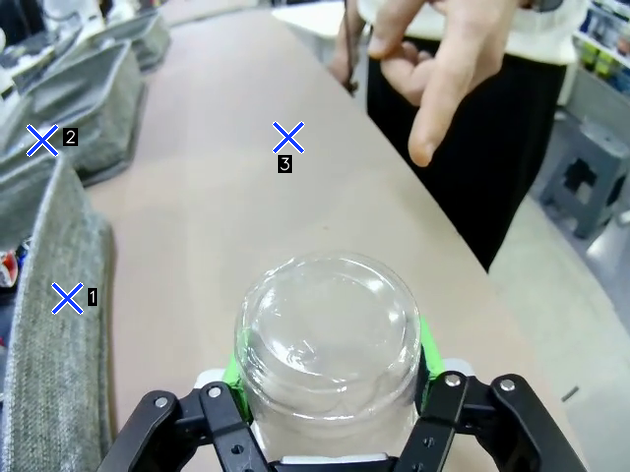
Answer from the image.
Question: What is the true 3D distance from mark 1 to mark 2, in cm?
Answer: Mark 1 and mark 2 sit about 22.4 centimetres from each other.

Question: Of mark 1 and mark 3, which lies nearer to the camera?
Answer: Of mark 1 and mark 3, the lower depth value goes to mark 1.

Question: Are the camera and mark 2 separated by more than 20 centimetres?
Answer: Yes.

